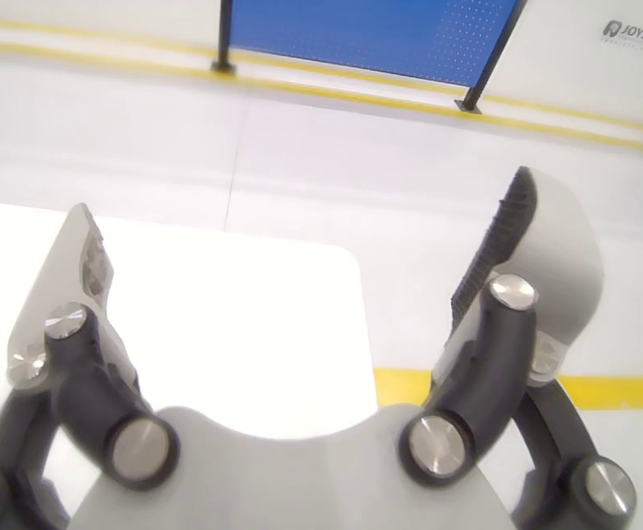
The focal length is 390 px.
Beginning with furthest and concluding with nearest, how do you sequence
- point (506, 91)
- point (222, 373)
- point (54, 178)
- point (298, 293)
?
1. point (506, 91)
2. point (54, 178)
3. point (298, 293)
4. point (222, 373)

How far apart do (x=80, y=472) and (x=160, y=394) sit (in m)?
0.077

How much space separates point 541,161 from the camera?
75.25 inches

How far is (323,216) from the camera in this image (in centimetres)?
140.7

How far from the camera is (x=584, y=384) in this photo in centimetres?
119.1

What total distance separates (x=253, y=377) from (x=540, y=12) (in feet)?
7.555

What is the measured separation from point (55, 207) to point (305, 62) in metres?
1.406

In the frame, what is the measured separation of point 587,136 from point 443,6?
1.136m

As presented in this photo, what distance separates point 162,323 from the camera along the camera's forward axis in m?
0.399

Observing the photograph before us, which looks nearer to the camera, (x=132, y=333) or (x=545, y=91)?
(x=132, y=333)

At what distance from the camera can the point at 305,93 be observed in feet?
6.115

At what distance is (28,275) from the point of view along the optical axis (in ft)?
1.289

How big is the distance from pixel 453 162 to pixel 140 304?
65.10 inches

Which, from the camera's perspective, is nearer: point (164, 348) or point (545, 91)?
point (164, 348)

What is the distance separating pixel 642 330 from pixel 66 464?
165.3 cm

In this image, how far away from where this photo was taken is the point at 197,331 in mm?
404

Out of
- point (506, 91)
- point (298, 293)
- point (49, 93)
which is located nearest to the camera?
point (298, 293)

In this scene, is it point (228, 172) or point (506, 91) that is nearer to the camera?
point (228, 172)

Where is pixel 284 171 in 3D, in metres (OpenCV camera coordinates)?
(-0.146, -0.369, 1.505)

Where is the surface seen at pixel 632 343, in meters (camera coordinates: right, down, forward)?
(0.996, 0.252, 1.327)

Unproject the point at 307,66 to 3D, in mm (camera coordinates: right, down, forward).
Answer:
(-75, -1074, 1967)

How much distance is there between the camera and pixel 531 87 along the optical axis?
7.020 feet

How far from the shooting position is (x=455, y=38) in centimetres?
188.1
